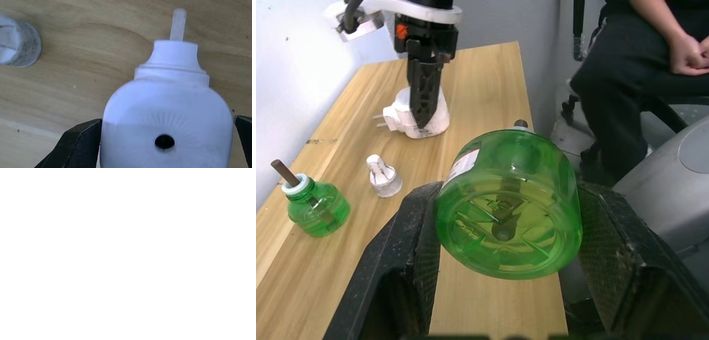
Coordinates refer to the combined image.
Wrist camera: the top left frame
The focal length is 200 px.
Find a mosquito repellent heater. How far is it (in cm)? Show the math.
Location: (165, 147)
Endpoints: (109, 100), (230, 114)
Size in the image = sqrt((230 - 109)**2 + (114 - 100)**2) = 122 px
Actual size ~ 5.3 cm
Depth = focal length * actual size / size in the image = 200 * 5.3 / 122 = 8.7 cm
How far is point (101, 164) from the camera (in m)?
0.094
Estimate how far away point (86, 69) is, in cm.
11.4
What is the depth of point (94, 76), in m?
0.114
